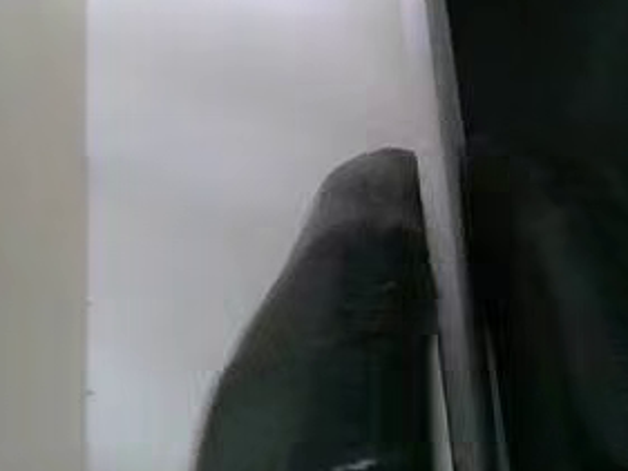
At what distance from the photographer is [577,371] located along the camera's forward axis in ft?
0.211

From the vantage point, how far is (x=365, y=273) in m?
0.069

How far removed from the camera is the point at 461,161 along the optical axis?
0.090 m

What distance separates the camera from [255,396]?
64 millimetres

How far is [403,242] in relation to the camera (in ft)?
0.238

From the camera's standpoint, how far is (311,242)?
0.076 meters

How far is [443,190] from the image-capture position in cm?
8.6
